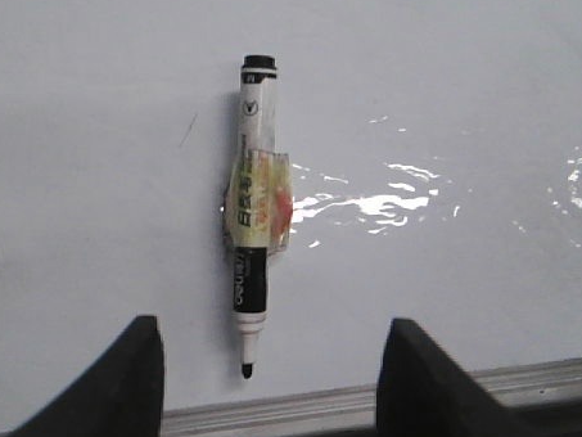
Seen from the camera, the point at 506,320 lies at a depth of 306 mm.
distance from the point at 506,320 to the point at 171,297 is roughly 157 mm
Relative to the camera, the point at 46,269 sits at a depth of 272 mm.
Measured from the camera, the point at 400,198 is 295 mm away.
